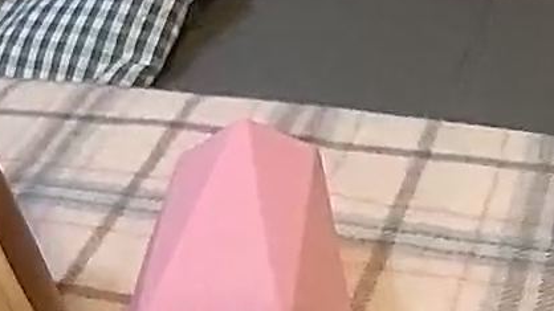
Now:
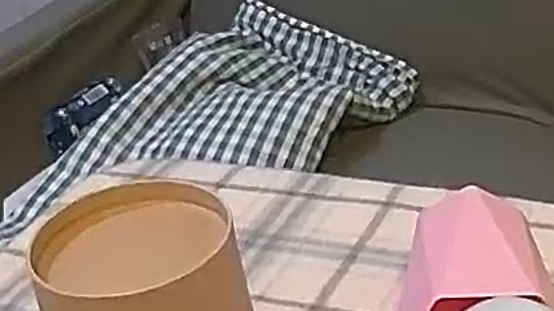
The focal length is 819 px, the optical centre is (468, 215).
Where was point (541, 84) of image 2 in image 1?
out of view
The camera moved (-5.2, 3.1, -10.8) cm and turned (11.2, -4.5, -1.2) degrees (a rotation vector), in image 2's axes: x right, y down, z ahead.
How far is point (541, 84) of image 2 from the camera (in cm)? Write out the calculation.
Same point in image 1: out of view, so can't triangulate
Depth by eye: about 99.3 cm
